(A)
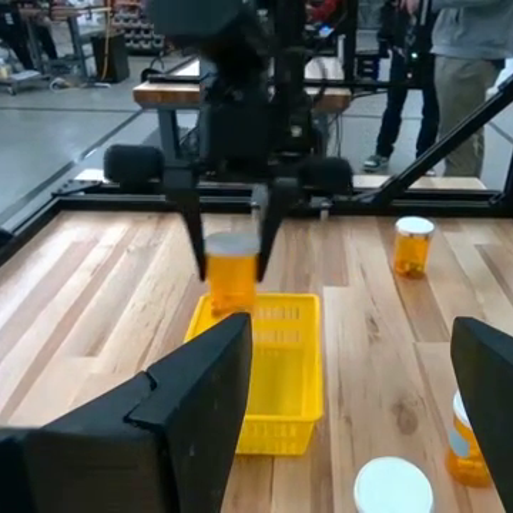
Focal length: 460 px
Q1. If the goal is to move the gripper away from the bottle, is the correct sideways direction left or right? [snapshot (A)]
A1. left

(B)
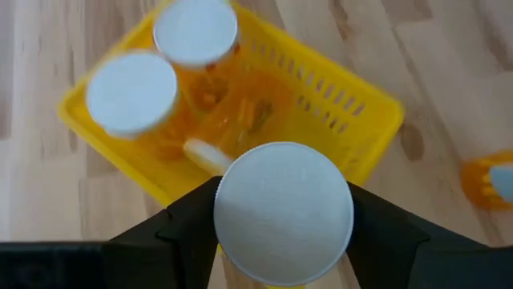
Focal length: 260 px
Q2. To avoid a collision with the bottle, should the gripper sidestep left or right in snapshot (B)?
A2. left

